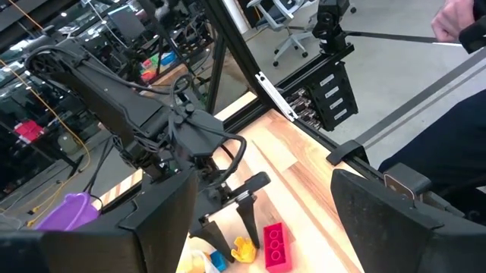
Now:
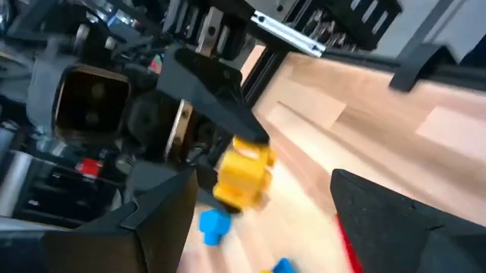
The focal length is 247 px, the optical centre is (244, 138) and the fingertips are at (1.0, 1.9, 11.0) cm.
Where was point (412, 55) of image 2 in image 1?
[344, 145]
